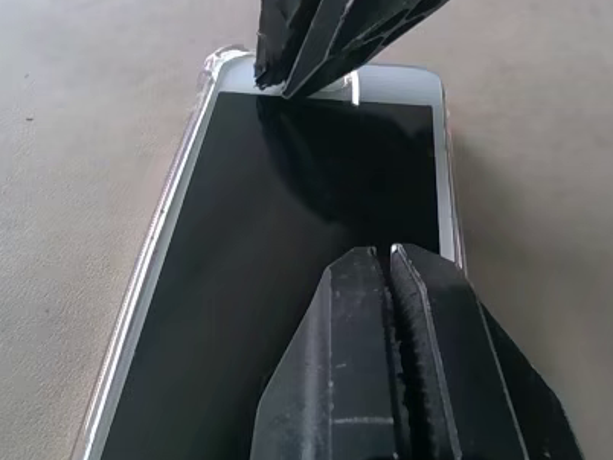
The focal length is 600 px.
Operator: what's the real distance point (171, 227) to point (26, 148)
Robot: about 51 millimetres
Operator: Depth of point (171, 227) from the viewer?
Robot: about 125 millimetres
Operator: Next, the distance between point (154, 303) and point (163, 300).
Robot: about 2 millimetres
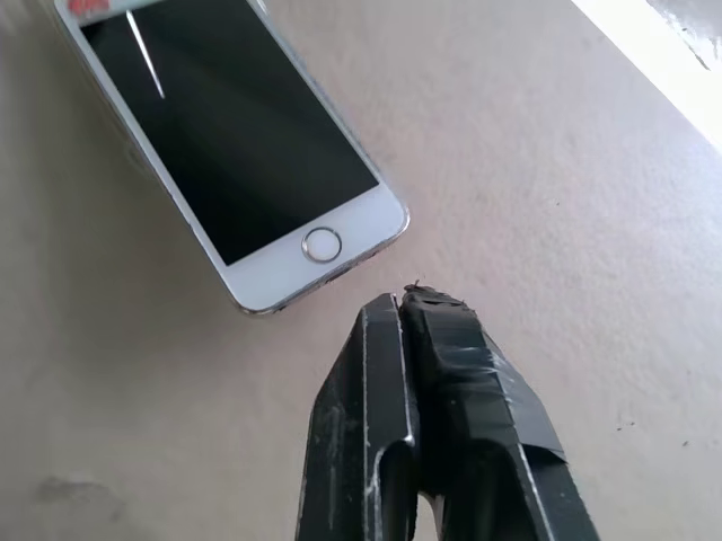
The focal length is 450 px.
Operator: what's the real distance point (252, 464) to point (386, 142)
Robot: about 110 millimetres
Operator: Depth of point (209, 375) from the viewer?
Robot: about 119 millimetres
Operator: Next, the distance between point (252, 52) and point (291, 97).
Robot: about 20 millimetres
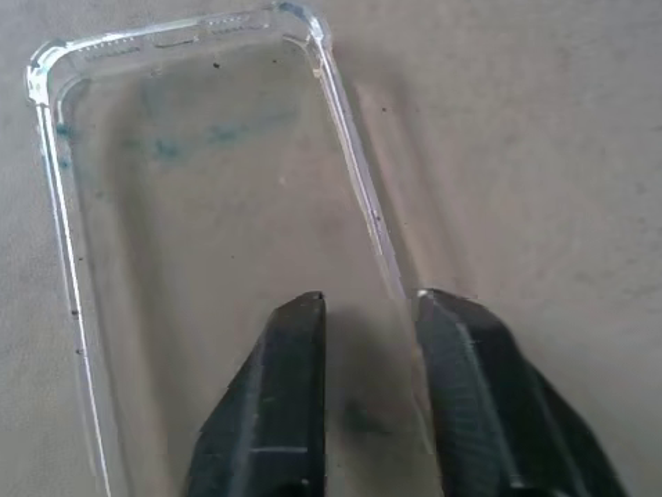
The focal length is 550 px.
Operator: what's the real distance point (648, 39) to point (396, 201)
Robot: about 72 millimetres
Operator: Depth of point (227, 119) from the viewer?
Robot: about 117 millimetres
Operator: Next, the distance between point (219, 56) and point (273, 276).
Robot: about 52 millimetres
